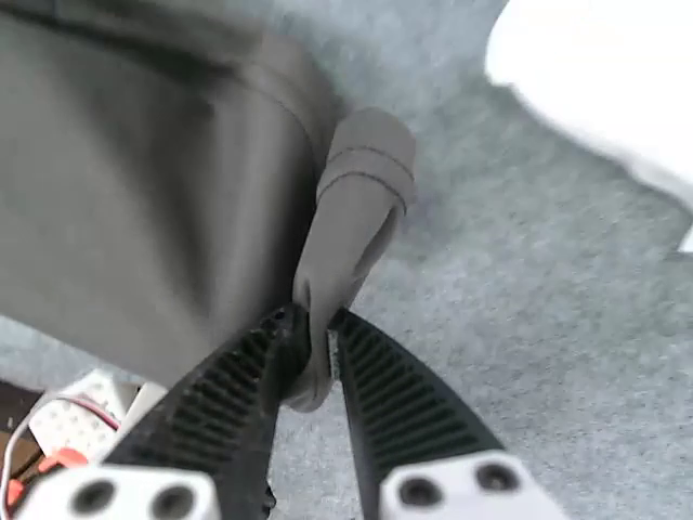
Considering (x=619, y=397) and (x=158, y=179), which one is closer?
(x=158, y=179)

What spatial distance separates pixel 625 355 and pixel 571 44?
0.448 feet

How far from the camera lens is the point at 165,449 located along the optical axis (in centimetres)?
8.3

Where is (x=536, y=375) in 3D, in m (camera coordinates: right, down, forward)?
(0.086, 0.053, 0.218)

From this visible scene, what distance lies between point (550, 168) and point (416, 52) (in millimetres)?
62

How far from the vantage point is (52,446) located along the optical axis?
23.9cm

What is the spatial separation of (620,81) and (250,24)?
112 mm

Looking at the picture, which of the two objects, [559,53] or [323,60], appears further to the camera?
[323,60]

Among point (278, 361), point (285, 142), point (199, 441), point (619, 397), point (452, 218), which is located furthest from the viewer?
point (619, 397)

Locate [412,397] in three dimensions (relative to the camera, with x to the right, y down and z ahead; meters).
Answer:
(0.014, 0.028, 0.098)

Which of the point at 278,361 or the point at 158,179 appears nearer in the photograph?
the point at 278,361

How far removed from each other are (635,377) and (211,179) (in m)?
0.20

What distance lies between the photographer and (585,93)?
14.3 centimetres

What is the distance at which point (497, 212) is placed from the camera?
0.600ft

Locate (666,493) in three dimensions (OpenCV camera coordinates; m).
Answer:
(0.166, 0.122, 0.249)

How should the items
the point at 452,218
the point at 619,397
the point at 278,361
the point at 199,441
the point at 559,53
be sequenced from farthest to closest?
the point at 619,397, the point at 452,218, the point at 559,53, the point at 278,361, the point at 199,441

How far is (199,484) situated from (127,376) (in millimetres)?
168

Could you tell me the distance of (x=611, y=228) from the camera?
18.3 cm

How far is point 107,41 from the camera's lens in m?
0.16

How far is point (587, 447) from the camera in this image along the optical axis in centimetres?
23.7

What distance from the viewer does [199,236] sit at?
0.17 metres

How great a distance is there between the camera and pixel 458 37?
0.510ft

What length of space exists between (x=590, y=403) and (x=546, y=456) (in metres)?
0.04
